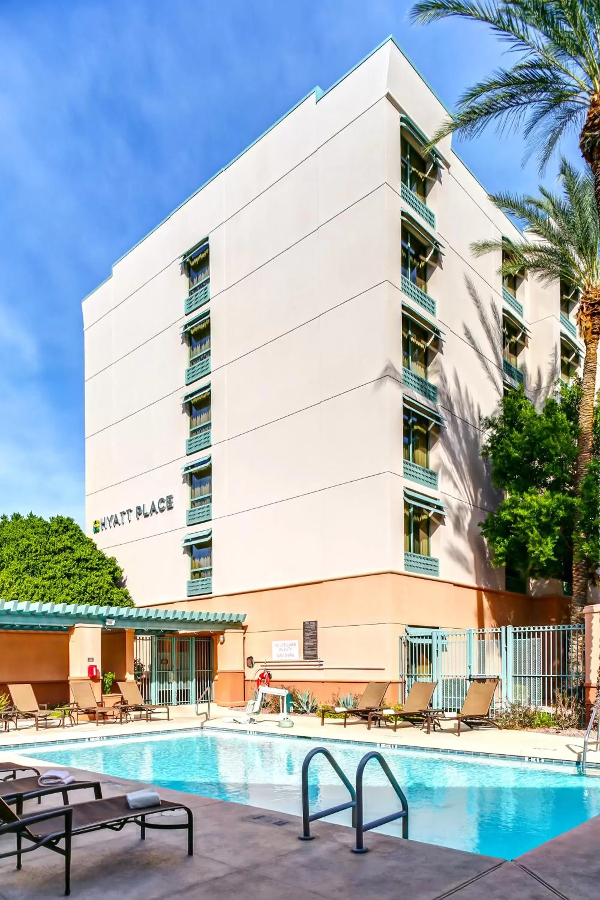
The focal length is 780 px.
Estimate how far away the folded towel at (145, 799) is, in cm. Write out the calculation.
Opposite edges: (126, 801), (159, 796)
Actual size ≈ 27.9 cm
Size in pixels = sqrt((159 - 126)^2 + (801 - 796)^2) = 33 px
Depth = focal length * actual size / size in pixels = 780 * 27.9 / 33 = 659.5 cm
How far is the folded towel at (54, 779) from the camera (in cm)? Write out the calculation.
Opposite edges: (38, 780), (73, 777)
Actual size ≈ 36.1 cm
Size in pixels = sqrt((73 - 38)^2 + (780 - 777)^2) = 35 px
Depth = focal length * actual size / size in pixels = 780 * 36.1 / 35 = 804.5 cm
